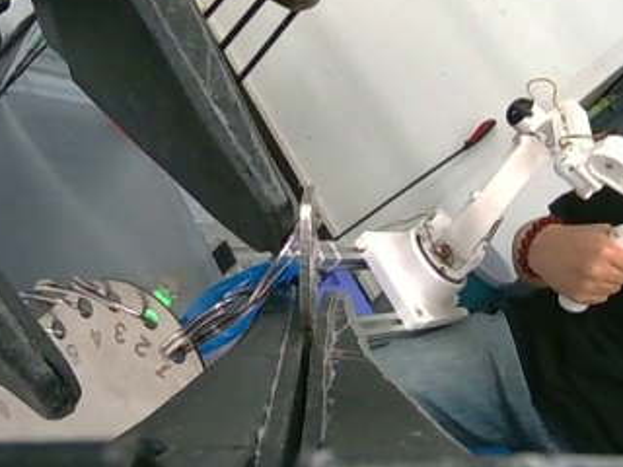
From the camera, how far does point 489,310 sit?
1.202 m

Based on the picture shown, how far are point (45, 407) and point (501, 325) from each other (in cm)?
107.0

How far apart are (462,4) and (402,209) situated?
0.679 metres

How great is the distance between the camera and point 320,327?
11.7 cm

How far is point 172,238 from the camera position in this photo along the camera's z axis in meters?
0.858

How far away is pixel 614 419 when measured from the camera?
103.2 cm

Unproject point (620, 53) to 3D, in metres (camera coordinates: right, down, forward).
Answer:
(0.854, -0.498, 2.068)

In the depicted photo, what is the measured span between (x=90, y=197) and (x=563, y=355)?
69.4 cm

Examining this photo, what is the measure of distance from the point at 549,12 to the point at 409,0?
0.495m

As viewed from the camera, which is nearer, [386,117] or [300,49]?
[386,117]

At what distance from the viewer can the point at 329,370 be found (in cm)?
9.8

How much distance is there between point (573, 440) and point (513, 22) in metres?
1.570

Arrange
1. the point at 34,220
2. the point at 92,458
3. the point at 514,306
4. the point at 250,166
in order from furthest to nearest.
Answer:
the point at 514,306 → the point at 34,220 → the point at 250,166 → the point at 92,458

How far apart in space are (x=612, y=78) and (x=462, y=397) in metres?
1.346

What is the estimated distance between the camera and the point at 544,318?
3.749 ft

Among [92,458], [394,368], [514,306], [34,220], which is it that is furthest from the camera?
[514,306]

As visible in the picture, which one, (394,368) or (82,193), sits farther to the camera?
(394,368)

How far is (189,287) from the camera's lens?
0.827 m

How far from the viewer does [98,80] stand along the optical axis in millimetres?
142

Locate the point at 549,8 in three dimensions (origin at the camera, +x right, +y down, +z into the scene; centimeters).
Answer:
(70.3, -66.2, 220.8)

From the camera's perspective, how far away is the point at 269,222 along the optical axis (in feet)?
0.398

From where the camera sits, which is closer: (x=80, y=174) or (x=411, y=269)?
(x=80, y=174)

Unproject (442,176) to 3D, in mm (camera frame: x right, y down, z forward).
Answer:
(417, -183, 2414)
